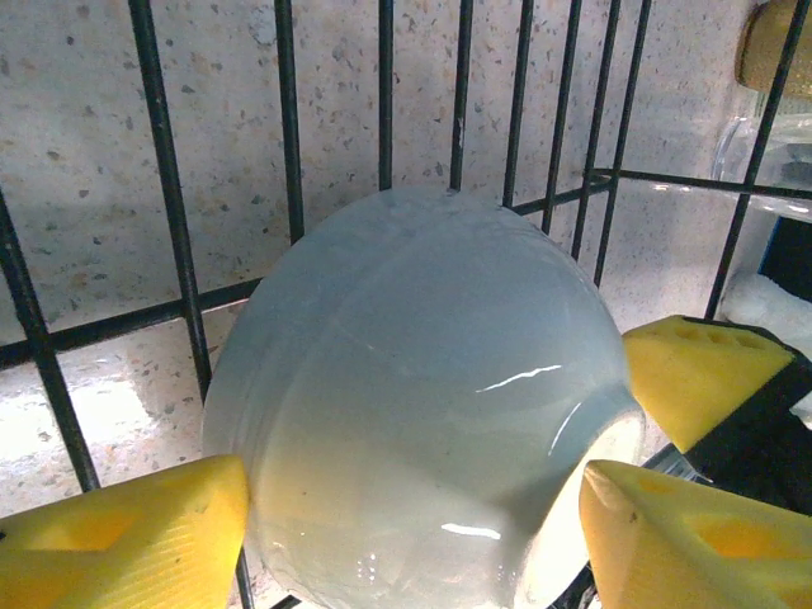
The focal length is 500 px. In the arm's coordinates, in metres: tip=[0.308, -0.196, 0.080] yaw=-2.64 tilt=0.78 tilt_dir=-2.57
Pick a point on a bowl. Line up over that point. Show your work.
Bowl: at (419, 390)
Spot straight below the gripper: (412, 485)
Gap right in the picture ≈ 0.000 m
Gap up in the picture ≈ 0.023 m
Picture right, in the arm's axes = (cos(yaw), sin(yaw)) = (cos(-2.64), sin(-2.64)) = (-0.877, -0.481)
Picture up, in the arm's axes = (-sin(yaw), cos(yaw)) = (0.481, -0.877)
Move = gap right × picture right + gap up × picture up = 0.000 × (-0.877, -0.481) + 0.023 × (0.481, -0.877) = (0.011, -0.020) m
Target = tip + move = (0.308, -0.196) + (0.011, -0.020) = (0.319, -0.216) m
Length of the move = √(0.011² + (-0.020)²) = 0.023 m
Lined up before the move (within 0.02 m)? 0.023 ≥ 0.02, so no
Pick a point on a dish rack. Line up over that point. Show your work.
Dish rack: at (41, 345)
Spot straight below the gripper: (412, 485)
Gap right in the picture ≈ -0.043 m
Gap up in the picture ≈ 0.020 m
Picture right, in the arm's axes = (cos(yaw), sin(yaw)) = (cos(-2.64), sin(-2.64)) = (-0.877, -0.481)
Picture up, in the arm's axes = (-sin(yaw), cos(yaw)) = (0.481, -0.877)
Move = gap right × picture right + gap up × picture up = -0.043 × (-0.877, -0.481) + 0.020 × (0.481, -0.877) = (0.047, 0.003) m
Target = tip + move = (0.308, -0.196) + (0.047, 0.003) = (0.355, -0.193) m
Length of the move = √(0.047² + 0.003²) = 0.047 m
Lined up before the move (within 0.02 m)? 0.047 ≥ 0.02, so no
